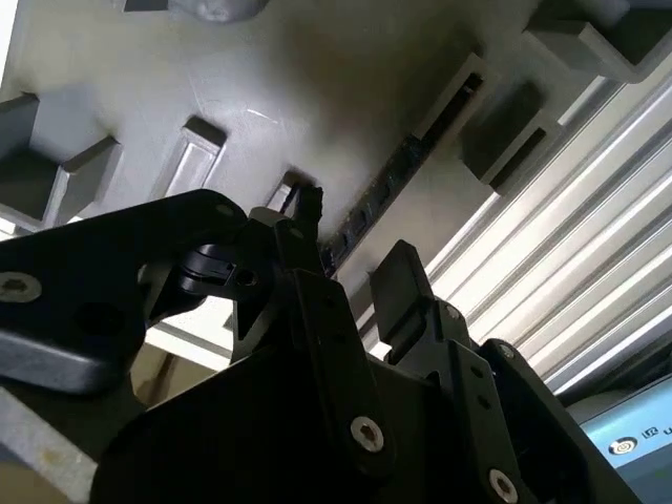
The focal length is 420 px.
Q: Report the depth value at the spot at 374,124.
1) 0.283 m
2) 0.181 m
A: 2
Q: What's the camera's distance to the spot at 647,203?
1) 0.121 m
2) 0.213 m
A: 2
Q: distance from the spot at 462,138 to the spot at 133,108?
1) 0.069 m
2) 0.143 m
A: 2
Q: The spot at 462,138 is how far from the camera?
1) 0.185 m
2) 0.397 m
A: 1
Q: what is distance of the spot at 336,112 to the camera
1) 0.112 m
2) 0.178 m
3) 0.283 m
4) 0.451 m
A: 2
Q: Can you measure the spot at 374,124 to the spot at 647,203?
1) 0.279 m
2) 0.151 m
A: 2
